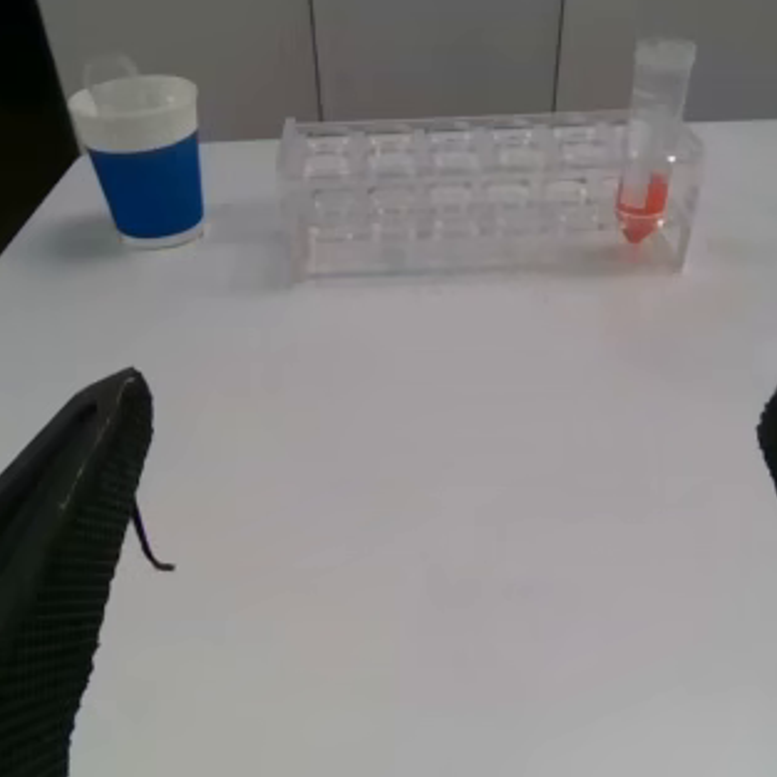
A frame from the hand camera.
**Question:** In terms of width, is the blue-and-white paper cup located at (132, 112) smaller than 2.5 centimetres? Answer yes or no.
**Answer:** no

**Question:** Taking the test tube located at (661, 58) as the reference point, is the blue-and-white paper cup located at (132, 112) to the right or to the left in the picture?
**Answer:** left

